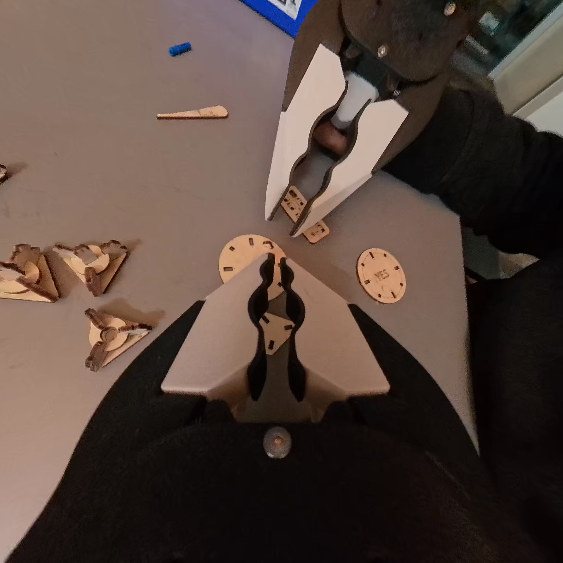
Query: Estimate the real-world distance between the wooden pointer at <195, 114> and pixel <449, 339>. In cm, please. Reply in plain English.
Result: approx 30.0 centimetres
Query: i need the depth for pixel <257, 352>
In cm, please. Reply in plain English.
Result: It's 7.5 centimetres away.
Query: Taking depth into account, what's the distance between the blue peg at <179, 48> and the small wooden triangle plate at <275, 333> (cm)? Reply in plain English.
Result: About 26.4 centimetres.
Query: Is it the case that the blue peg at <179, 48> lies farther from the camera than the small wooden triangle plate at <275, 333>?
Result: yes
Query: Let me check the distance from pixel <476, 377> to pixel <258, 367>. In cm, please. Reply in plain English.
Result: That's roughly 23.6 centimetres.
